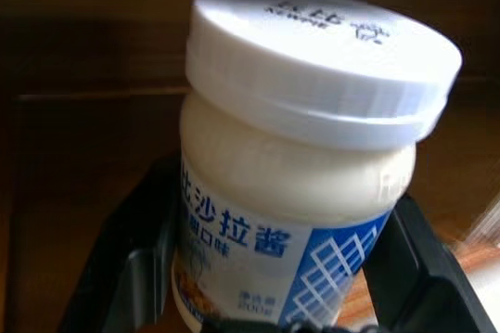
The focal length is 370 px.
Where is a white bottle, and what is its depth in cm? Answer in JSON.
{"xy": [319, 88], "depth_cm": 5.4}
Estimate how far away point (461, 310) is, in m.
0.064
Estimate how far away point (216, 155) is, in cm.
6.5
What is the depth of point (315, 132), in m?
0.057
